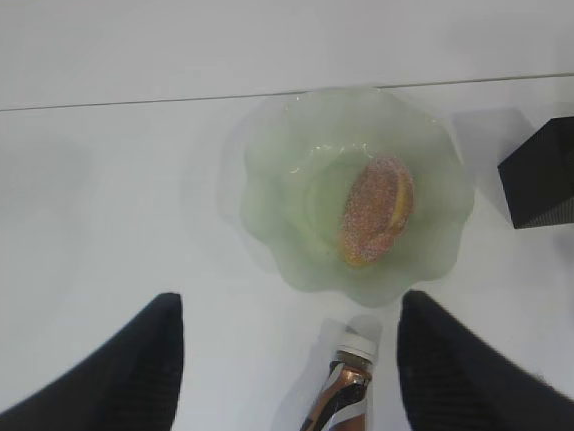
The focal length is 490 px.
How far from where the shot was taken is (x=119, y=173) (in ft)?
1.70

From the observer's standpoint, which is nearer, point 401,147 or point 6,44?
point 401,147

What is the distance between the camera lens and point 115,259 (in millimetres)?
493

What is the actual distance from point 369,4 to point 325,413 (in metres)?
0.46

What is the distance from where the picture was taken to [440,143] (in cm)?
48.2

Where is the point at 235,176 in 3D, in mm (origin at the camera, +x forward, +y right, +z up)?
(521, -55, 42)

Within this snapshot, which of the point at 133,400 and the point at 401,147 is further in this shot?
the point at 401,147

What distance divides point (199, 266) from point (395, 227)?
0.20 m

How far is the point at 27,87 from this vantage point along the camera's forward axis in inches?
21.41

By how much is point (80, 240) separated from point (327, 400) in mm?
285

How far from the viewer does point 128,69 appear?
0.55 m

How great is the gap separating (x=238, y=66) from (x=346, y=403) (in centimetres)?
37.1

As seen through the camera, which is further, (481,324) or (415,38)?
(415,38)

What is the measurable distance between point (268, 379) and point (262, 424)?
3.8 cm

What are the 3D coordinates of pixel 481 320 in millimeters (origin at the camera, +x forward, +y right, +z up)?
(486, 189, -102)

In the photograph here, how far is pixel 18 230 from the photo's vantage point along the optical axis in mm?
498

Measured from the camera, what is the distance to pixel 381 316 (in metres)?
0.48

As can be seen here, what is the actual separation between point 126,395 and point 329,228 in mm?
425

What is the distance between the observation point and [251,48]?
0.57m

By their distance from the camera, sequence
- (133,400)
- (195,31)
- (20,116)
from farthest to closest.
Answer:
(195,31) → (20,116) → (133,400)

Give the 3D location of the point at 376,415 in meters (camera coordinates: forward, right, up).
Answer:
(0.459, 0.081, -0.182)

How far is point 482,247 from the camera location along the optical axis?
0.51 meters

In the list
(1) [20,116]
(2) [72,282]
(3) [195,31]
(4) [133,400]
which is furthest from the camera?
(3) [195,31]
